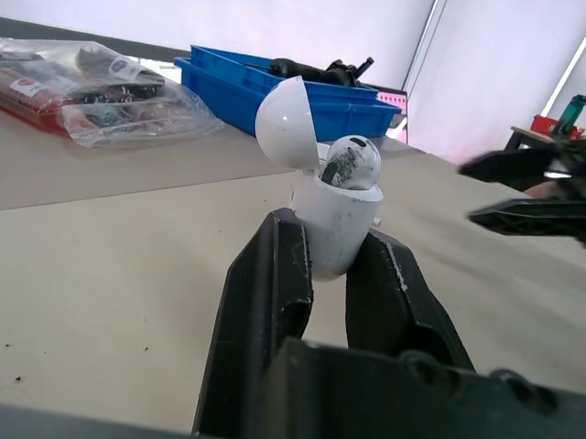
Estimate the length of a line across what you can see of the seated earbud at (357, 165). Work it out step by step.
Physical span ≈ 1.3 cm
Endpoints: (328, 154), (379, 173)
Apparent span = √((379 − 328)² + (173 − 154)²) = 54 px
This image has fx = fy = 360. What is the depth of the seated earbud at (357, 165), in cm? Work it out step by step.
Depth = focal length × physical span / apparent span = 360 × 1.3 / 54 = 8.7 cm
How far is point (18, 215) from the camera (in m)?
0.221
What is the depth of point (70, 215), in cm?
23.3
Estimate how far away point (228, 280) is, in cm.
7.4
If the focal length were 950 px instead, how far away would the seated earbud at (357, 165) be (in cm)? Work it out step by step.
Depth = focal length × physical span / apparent span = 950 × 1.3 / 54 = 22.9 cm
